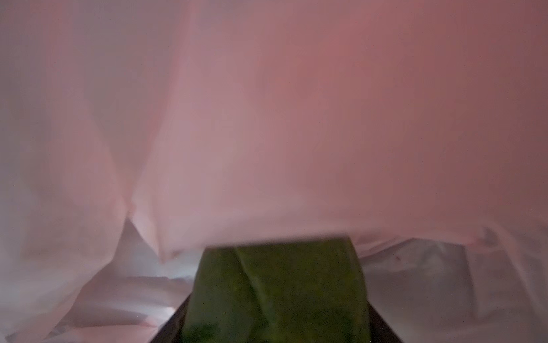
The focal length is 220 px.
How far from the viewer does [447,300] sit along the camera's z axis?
98 millimetres

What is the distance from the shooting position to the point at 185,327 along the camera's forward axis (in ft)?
0.215

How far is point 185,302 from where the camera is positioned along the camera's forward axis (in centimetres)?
8.1

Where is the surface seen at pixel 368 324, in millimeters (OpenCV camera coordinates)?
(30, 45, 70)

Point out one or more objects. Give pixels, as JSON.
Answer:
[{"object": "dark green fruit", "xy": [277, 310]}]

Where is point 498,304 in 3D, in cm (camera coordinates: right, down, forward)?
(9.3, 5.2, 9.3)

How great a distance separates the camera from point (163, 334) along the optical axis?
68 mm

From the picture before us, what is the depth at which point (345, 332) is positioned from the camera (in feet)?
0.199

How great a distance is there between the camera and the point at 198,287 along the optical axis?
0.070m

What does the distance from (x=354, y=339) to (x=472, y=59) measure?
0.345 feet

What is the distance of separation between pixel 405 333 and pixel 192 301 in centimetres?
9.8

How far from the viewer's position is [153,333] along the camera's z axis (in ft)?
0.466

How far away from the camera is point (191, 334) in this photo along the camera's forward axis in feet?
0.209
